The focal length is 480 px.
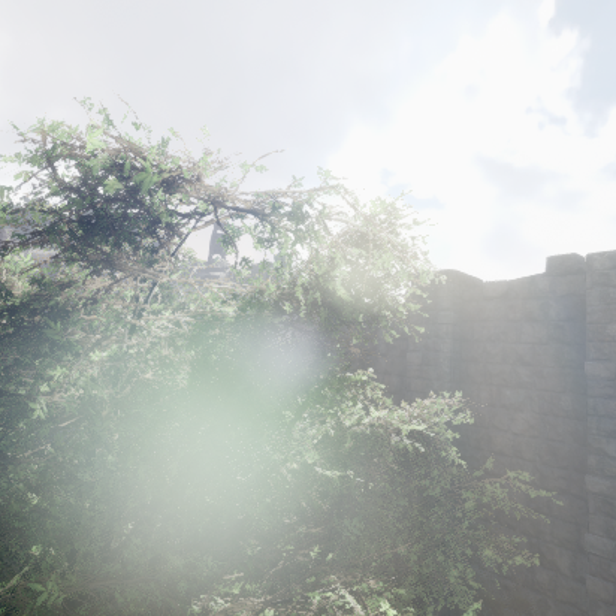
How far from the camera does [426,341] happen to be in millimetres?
11505

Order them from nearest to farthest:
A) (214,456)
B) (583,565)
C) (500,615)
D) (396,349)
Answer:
(214,456) → (583,565) → (500,615) → (396,349)

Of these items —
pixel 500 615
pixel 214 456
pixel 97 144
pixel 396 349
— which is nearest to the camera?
pixel 97 144

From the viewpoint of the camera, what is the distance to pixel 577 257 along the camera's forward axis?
9335 millimetres

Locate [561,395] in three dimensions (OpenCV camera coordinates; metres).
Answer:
(5.00, 1.73, 9.16)

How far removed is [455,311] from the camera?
36.6 ft

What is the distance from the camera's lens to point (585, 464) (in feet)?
28.2

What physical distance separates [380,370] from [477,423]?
3296mm

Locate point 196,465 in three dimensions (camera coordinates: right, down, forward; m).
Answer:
(-0.99, 1.43, 4.34)

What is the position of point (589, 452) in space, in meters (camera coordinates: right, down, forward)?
(5.01, 2.56, 8.23)

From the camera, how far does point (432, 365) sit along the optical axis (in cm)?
1125

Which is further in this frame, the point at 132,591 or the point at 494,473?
the point at 494,473

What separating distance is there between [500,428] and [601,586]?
3204 mm

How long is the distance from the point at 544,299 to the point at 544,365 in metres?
1.37

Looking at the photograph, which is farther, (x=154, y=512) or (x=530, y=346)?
(x=530, y=346)

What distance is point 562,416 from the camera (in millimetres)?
9068

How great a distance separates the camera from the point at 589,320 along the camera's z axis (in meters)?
8.61

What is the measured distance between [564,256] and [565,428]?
3.42 meters

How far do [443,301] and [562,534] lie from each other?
5.33 meters

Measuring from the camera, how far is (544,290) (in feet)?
32.1

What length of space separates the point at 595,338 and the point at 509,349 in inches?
76.9

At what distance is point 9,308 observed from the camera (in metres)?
3.09

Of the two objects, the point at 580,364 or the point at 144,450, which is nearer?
the point at 144,450
